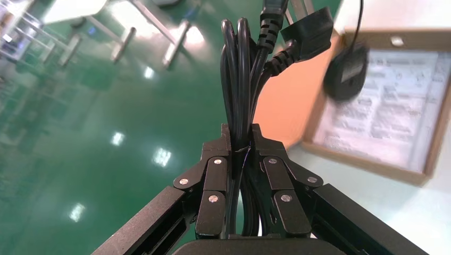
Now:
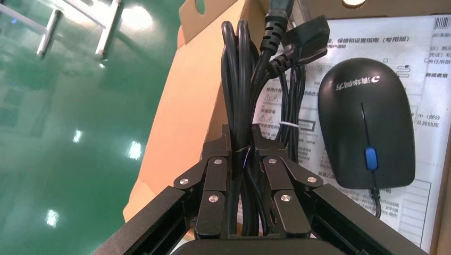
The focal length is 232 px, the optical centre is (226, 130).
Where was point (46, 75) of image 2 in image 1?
[116, 78]
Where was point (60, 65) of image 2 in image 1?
[129, 70]
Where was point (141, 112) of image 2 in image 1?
[196, 116]
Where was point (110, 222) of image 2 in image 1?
hidden
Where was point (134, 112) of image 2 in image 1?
[189, 115]
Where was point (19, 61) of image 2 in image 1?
[96, 65]
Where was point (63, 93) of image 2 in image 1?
[129, 94]
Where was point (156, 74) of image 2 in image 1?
[212, 85]
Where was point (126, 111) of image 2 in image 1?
[182, 113]
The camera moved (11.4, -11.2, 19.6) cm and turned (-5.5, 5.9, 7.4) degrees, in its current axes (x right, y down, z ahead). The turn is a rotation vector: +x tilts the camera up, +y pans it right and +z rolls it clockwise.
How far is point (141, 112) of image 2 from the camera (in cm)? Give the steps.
Match in image 1: (196, 116)
Lens distortion: small
With the camera's turn undone = (196, 116) rotated by (5.5, -5.9, -7.4) degrees = (168, 99)
Parallax in x = 168 - 141 = 27 px
Pixels from centre = 168 - 226 = -58 px
Depth = (focal length × move right - pixels from centre × move ahead) / parallax = (232 × 11.4 - (-58) × 19.6) / 27 = (2644.8 - (-1136.8)) / 27 = 3781.6 / 27 = 140.1 cm
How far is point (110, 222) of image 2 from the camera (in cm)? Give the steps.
Match in image 1: hidden, so can't triangulate
Depth ≈ 129.3 cm
